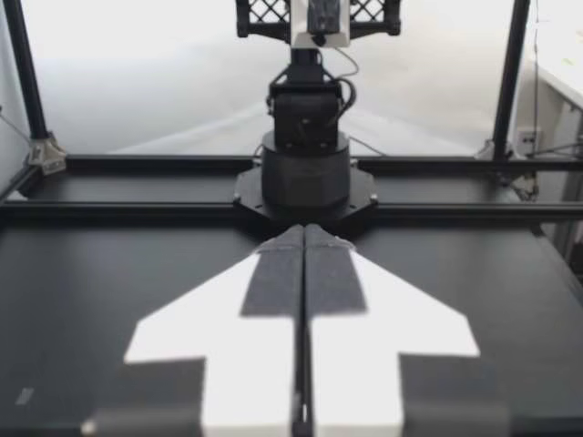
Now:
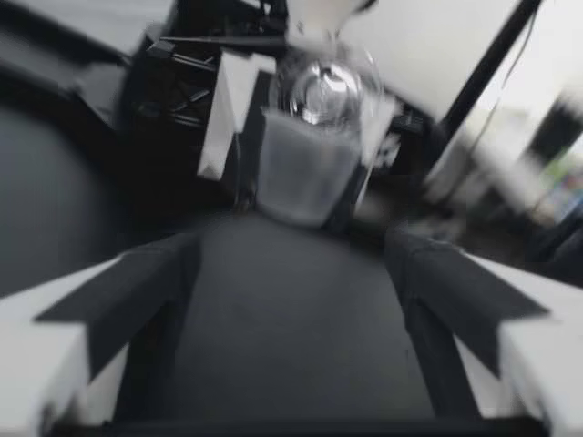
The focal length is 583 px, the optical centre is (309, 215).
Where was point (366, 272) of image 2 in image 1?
[471, 247]
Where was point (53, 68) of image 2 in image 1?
[209, 187]
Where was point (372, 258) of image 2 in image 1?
[473, 234]
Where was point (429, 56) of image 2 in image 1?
[467, 58]
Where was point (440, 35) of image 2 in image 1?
[469, 40]
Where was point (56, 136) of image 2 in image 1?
[234, 233]
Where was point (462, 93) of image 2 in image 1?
[503, 78]
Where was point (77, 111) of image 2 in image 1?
[239, 212]
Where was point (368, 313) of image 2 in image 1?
[479, 276]
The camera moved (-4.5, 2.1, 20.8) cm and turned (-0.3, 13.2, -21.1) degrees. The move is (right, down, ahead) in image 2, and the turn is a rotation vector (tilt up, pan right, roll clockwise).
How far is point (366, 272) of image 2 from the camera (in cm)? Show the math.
In image 1: (471, 247)
Lens distortion: small
With the camera's turn undone = (471, 247) rotated by (0.3, -13.2, 21.1) degrees = (315, 273)
Parallax in x = 315 - 366 = -51 px
Pixels from centre = 315 - 309 = 6 px
Depth = (focal length · move right - pixels from centre · move ahead) / parallax = (583 · (-4.5) - 6 · 20.8) / (-51) = (-2623.5 - 124.8) / (-51) = -2748.3 / (-51) = 53.9 cm
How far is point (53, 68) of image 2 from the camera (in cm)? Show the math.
In image 1: (209, 187)
Lens distortion: small
With the camera's turn undone = (209, 187) rotated by (0.3, -13.2, 21.1) degrees = (85, 120)
Parallax in y = 120 - 68 = 52 px
Pixels from centre = 120 - 215 = -95 px
Depth = (focal length · move down - pixels from centre · move ahead) / parallax = (583 · 2.1 - (-95) · 20.8) / 52 = (1224.3 - (-1976)) / 52 = 3200.3 / 52 = 61.5 cm
